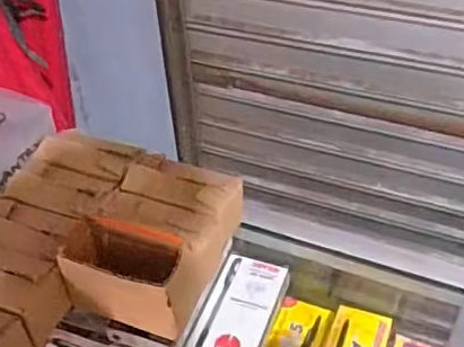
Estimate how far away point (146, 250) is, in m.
0.54
